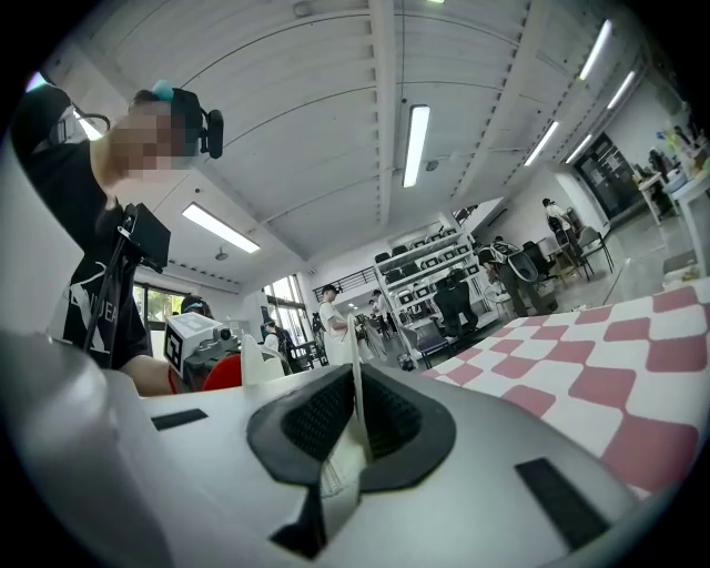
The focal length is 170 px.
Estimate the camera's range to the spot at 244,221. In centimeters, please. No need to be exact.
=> 213
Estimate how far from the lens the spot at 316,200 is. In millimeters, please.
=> 2397
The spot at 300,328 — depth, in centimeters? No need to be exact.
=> 453
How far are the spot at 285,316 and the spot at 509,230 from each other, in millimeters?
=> 7148
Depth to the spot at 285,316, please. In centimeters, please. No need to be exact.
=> 455
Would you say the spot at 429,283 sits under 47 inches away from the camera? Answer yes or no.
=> No.
